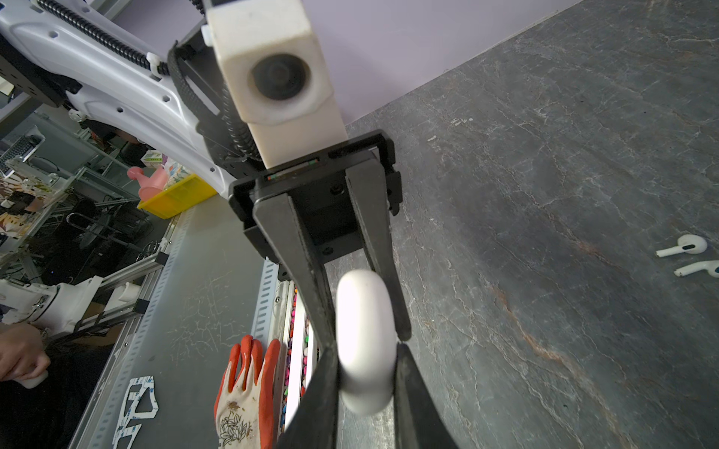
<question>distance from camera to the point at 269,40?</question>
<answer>7 cm</answer>
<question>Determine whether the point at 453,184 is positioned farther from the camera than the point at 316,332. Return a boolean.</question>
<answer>true</answer>
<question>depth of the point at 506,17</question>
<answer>51 cm</answer>
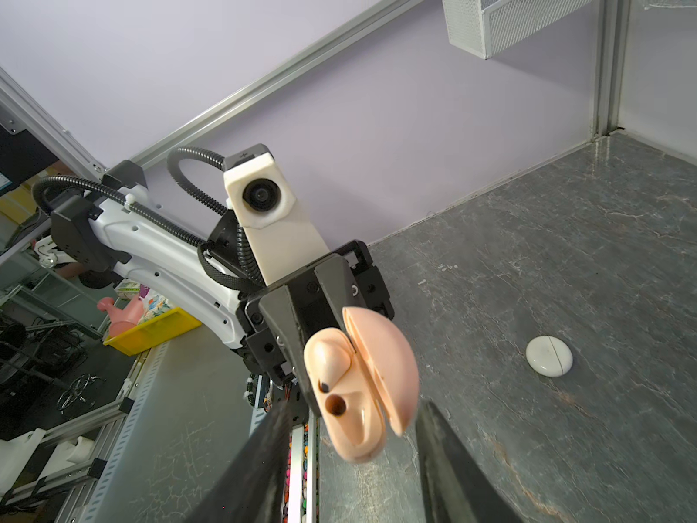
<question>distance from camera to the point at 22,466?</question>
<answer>72 cm</answer>
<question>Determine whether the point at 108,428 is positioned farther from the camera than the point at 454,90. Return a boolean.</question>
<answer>true</answer>
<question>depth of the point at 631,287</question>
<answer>40 cm</answer>
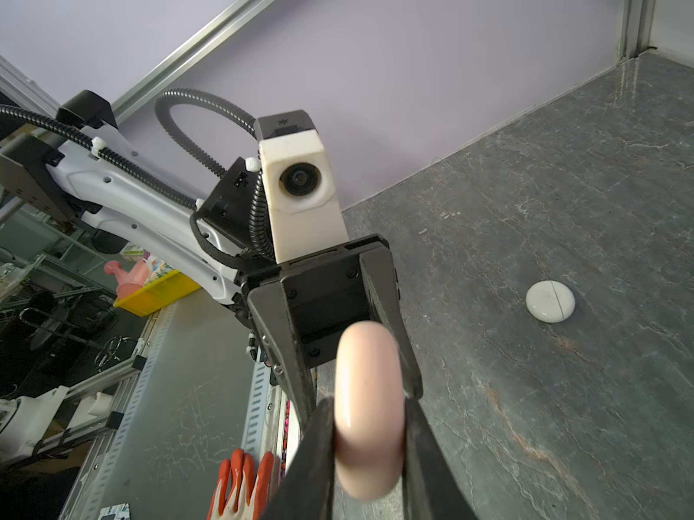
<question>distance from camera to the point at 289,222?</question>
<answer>18 cm</answer>
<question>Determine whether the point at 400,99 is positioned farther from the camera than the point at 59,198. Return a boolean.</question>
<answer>true</answer>
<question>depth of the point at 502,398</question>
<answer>33 cm</answer>
